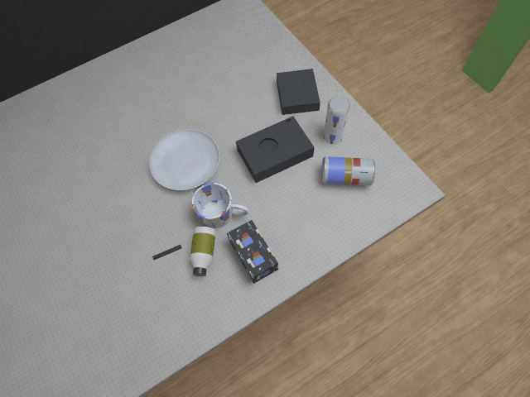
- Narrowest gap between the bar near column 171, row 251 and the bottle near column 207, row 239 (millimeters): 33
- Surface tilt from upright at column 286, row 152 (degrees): 90
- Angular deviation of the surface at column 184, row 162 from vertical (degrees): 90
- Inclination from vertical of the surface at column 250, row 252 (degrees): 90
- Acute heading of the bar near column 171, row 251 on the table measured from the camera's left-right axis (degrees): 24
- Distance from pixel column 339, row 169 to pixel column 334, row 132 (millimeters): 111
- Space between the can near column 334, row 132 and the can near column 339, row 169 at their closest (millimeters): 62
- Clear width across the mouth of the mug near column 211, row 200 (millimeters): 83
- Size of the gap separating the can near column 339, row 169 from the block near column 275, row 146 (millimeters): 35
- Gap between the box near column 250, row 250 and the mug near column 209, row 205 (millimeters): 25
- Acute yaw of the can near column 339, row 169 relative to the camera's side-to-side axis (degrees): 5
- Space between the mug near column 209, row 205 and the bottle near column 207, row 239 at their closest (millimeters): 11
